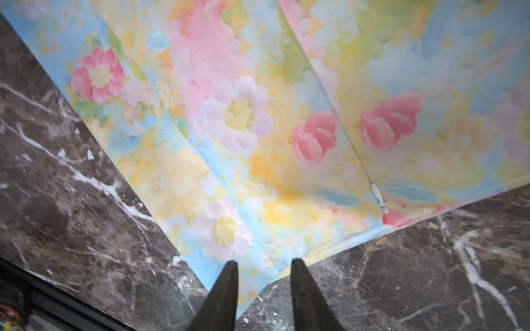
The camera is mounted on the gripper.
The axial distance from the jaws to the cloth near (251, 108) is 7 centimetres.
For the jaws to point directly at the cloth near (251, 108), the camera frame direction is up.
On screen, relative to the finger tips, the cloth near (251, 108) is higher.
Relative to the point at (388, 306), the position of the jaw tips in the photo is higher.
